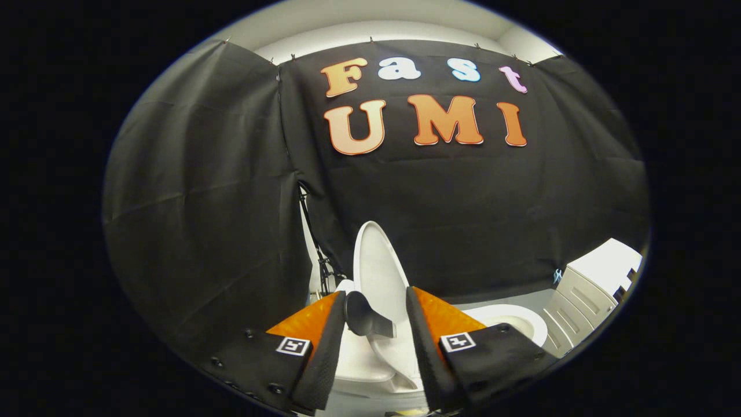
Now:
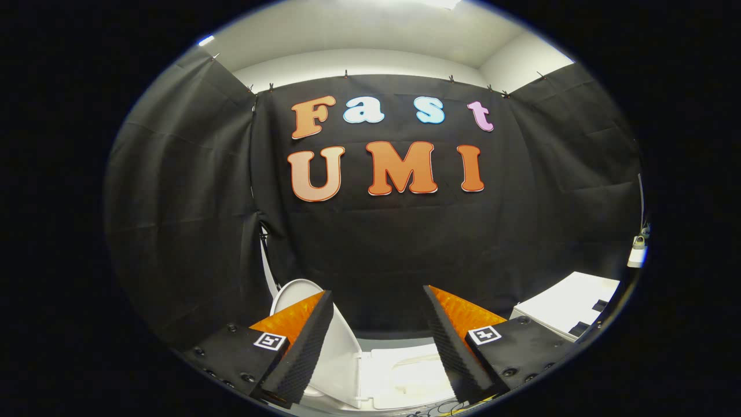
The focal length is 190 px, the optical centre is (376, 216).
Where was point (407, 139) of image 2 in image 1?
[448, 93]
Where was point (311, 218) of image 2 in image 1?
[354, 172]
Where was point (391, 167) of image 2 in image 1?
[435, 118]
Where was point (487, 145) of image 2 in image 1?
[524, 105]
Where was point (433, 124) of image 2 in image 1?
[471, 82]
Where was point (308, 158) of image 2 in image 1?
[346, 113]
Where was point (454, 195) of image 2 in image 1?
[499, 148]
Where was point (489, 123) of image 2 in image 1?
[522, 85]
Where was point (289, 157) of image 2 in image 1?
[326, 114]
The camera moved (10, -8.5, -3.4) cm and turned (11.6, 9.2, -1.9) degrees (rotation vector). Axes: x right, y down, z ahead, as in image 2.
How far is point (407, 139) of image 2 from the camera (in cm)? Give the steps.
Match in image 1: (448, 93)
Lens distortion: too large to triangulate
Depth ≈ 106.3 cm
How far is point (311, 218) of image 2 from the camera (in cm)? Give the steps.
Match in image 1: (354, 172)
Lens distortion: too large to triangulate
Depth ≈ 108.6 cm
